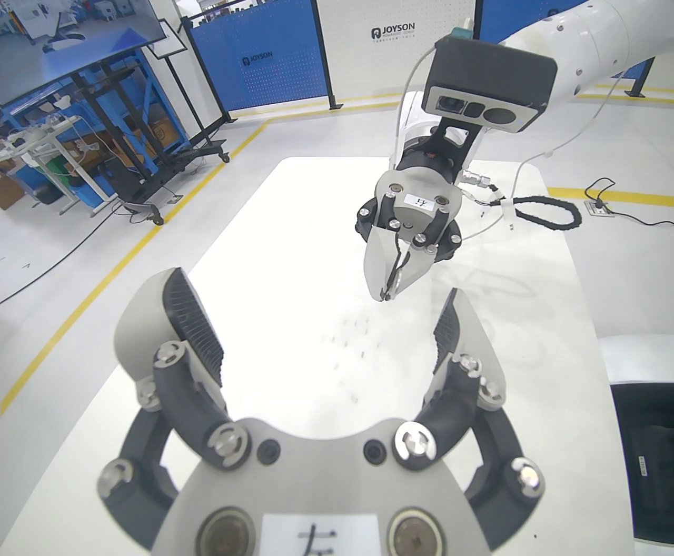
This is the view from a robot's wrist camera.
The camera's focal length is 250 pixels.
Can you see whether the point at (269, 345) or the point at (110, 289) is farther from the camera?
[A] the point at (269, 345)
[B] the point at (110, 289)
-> B
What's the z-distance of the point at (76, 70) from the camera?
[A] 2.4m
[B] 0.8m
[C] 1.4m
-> C
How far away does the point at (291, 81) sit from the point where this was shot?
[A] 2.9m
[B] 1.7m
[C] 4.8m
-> A
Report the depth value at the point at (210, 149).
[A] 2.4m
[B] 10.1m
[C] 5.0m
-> A
